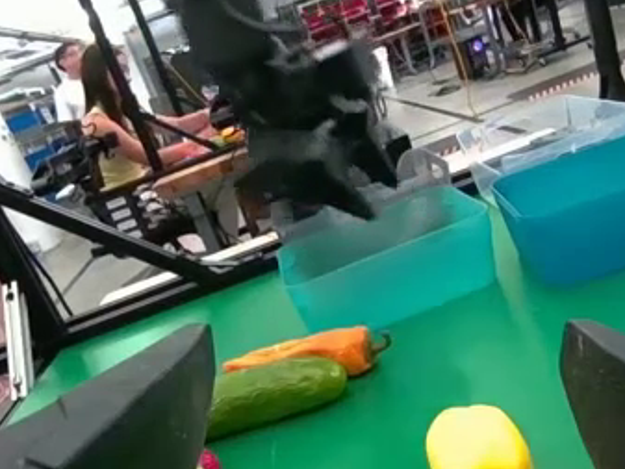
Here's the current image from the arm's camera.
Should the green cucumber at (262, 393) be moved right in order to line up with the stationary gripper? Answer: yes
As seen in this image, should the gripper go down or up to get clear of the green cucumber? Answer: up
